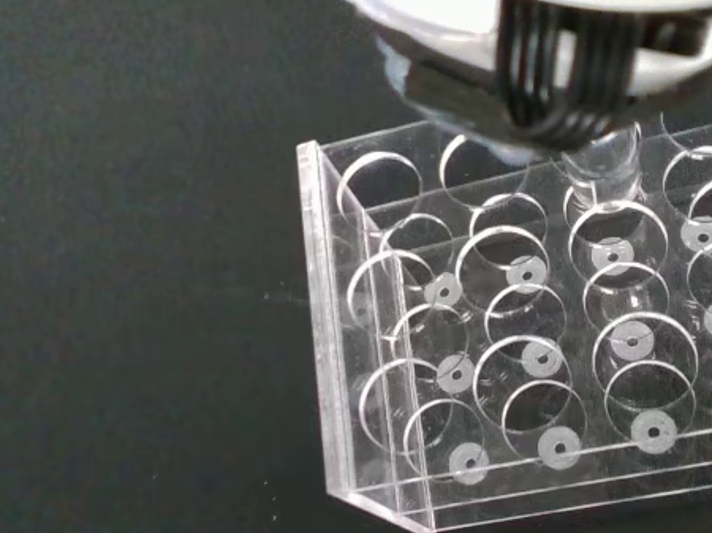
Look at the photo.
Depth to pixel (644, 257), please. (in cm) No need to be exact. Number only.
25
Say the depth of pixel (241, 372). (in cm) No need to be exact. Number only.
28
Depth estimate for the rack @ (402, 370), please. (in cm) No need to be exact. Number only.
25
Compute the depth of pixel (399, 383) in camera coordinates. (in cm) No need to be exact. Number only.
24
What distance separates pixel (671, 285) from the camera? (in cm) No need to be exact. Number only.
25
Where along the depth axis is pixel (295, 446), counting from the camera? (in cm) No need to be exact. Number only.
27
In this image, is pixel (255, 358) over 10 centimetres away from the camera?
Yep.
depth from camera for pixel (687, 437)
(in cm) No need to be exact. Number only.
24
